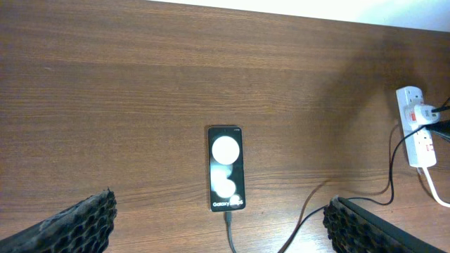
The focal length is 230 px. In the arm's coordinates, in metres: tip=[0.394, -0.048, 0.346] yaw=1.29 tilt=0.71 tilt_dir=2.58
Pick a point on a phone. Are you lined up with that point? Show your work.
Phone: pixel (227, 187)
Where the gripper would land if lowered straight down: (180, 184)
Error right in the image ≈ 0.090 m
Error up in the image ≈ -0.006 m
Image right, in the arm's axes = (cos(yaw), sin(yaw)) = (cos(1.29), sin(1.29)) = (0.277, 0.961)
Image up, in the arm's axes = (-sin(yaw), cos(yaw)) = (-0.961, 0.277)
Move = error right * image right + error up * image up = 0.090 * (0.277, 0.961) + (-0.006) * (-0.961, 0.277) = (0.031, 0.085) m
Target = tip + move = (0.394, -0.048) + (0.031, 0.085) = (0.425, 0.037) m
Distance to move = sqrt(0.031^2 + 0.085^2) = 0.090 m
Lined up (within 0.02 m)? 0.090 >= 0.02, so no
